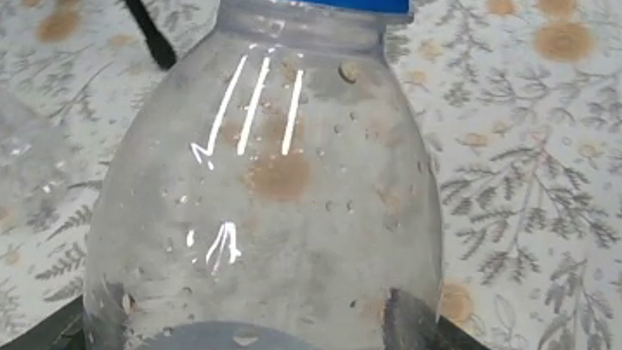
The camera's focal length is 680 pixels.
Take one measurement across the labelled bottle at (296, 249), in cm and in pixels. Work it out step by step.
Physical size ~ 5.7 cm
Endpoints: (87, 249), (440, 249)
Size in pixels = 440 - 87 = 353 px
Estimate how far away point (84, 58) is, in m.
0.56
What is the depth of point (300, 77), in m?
0.10
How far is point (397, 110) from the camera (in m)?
0.10
